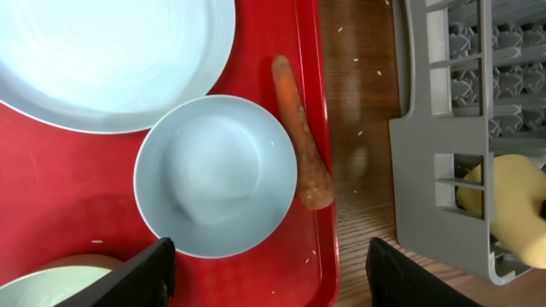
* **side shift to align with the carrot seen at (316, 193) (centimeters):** right: 4
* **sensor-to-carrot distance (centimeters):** 25
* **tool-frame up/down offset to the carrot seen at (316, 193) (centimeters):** down: 7
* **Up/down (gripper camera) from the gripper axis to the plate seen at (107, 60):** up
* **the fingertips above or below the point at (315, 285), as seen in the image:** above
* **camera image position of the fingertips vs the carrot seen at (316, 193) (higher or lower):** lower
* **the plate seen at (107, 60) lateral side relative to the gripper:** left
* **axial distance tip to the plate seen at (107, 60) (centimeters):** 14
